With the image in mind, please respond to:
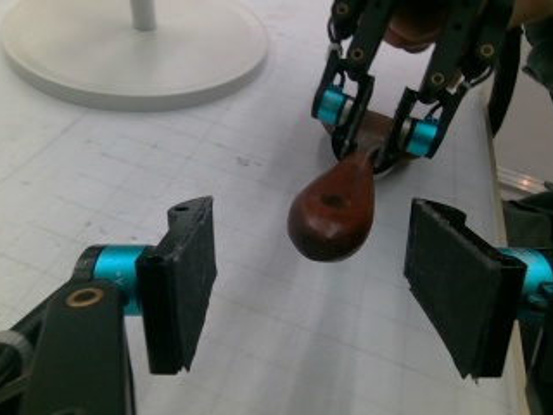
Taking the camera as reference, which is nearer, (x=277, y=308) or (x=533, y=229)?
(x=277, y=308)

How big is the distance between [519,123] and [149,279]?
1.466 metres

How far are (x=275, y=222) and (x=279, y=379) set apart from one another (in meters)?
0.083

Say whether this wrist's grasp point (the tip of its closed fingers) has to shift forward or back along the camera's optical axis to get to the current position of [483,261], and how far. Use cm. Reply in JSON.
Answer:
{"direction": "back", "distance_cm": 4.1}

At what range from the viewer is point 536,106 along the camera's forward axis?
118.5cm

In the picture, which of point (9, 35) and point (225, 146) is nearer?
point (225, 146)

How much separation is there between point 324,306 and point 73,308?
0.135 m

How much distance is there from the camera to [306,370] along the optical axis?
160 millimetres

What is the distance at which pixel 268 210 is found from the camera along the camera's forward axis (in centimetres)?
21.5

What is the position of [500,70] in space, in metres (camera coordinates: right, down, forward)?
(0.187, -0.115, 0.311)

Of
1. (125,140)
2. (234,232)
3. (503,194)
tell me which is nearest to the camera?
(234,232)

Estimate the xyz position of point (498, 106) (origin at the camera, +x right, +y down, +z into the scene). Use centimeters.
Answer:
(19.7, -9.0, 33.1)

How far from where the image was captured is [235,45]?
1.022 ft

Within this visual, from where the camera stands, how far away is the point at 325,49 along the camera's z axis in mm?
355

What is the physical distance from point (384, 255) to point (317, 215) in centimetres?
11.7

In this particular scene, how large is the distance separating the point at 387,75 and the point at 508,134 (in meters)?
1.177

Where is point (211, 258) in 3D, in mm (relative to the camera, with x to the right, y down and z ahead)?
(-18, 14, 106)

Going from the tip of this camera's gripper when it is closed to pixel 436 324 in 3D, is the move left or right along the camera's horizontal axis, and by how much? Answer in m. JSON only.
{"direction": "right", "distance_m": 0.030}

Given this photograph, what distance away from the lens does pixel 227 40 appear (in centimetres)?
31.5

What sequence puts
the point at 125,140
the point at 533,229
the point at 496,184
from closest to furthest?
the point at 125,140 → the point at 496,184 → the point at 533,229

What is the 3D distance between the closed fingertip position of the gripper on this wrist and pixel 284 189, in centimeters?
11.5

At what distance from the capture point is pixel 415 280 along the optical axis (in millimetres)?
109

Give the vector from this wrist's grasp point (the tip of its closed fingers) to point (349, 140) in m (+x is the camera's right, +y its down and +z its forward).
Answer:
(0.024, -0.037, 0.056)

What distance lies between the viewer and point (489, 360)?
0.074 meters

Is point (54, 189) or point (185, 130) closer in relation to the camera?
point (54, 189)

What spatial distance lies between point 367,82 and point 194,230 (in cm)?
12.2

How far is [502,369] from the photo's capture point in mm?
75
